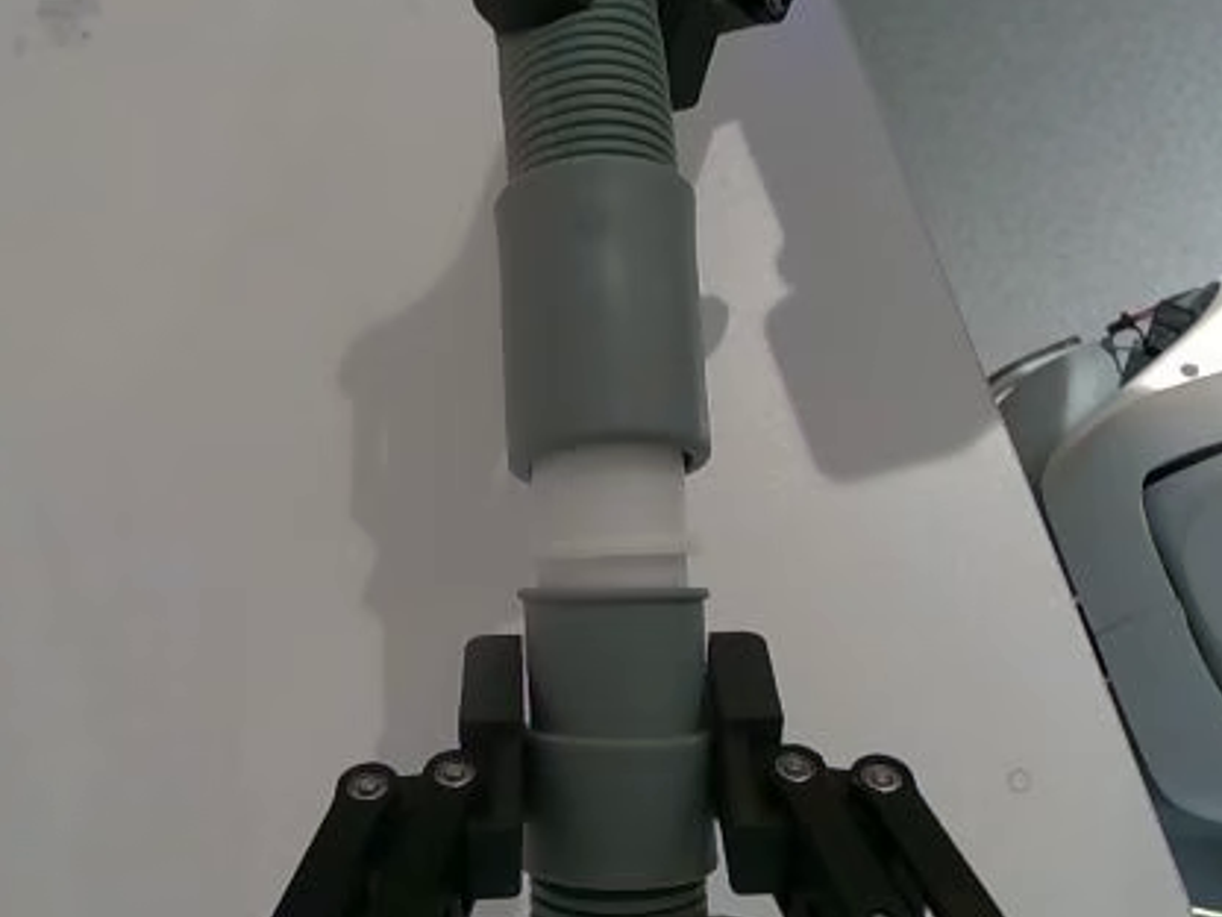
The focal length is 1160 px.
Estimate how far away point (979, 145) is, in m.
1.078
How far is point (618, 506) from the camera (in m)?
0.167
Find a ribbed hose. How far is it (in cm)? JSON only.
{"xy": [580, 77], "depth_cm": 16.9}
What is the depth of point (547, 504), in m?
0.170
